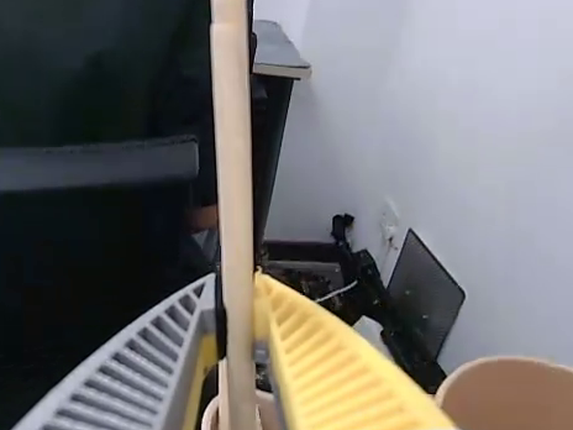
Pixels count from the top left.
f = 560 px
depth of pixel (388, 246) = 1.3 meters.
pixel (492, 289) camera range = 1.0 meters.
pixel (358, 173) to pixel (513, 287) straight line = 0.6 meters.
